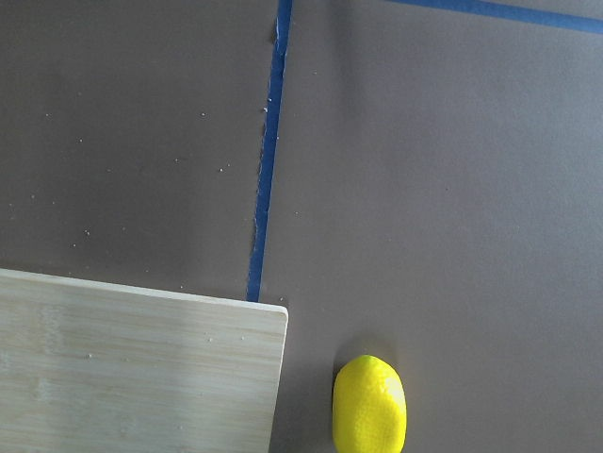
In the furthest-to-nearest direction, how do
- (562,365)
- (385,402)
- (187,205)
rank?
(562,365) → (187,205) → (385,402)

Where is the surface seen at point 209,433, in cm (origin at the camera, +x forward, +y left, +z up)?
(33.8, 7.2, -16.2)

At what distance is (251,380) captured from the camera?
337mm

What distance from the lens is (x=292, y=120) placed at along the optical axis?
330 millimetres

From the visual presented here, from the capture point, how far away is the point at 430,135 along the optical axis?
0.337 metres

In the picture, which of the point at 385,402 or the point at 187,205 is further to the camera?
the point at 187,205

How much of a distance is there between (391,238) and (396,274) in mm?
29

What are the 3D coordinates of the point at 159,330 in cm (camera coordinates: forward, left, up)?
(32.7, 10.7, -7.9)

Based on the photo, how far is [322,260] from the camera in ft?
1.120

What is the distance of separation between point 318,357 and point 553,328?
0.194 metres

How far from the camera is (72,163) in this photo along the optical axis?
326 mm

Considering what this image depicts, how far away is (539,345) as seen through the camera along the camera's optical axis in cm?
35.7

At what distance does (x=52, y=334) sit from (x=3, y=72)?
196mm

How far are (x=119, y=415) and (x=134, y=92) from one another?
0.244m

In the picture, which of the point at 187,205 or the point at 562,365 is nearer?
the point at 187,205

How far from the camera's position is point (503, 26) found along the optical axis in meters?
0.332

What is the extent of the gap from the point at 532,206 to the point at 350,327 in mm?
174

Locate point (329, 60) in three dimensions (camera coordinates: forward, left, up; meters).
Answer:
(0.328, -0.020, 0.123)

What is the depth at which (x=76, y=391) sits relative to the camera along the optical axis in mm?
328

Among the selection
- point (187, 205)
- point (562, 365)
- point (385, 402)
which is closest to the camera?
point (385, 402)

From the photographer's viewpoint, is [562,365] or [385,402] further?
[562,365]

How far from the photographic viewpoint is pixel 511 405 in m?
0.360

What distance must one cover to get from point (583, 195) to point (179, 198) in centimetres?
31.9
